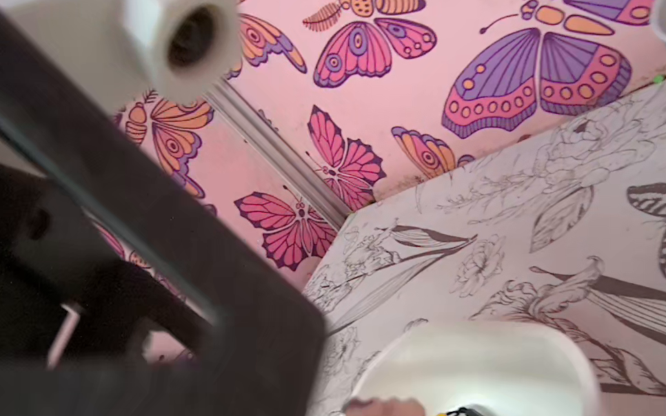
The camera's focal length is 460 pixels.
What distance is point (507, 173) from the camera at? 0.475 m.
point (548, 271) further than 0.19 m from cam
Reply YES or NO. YES.
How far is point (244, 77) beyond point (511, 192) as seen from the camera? 0.312 m.
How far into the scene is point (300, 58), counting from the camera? 0.661 m.
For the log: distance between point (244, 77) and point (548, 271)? 0.563 m.
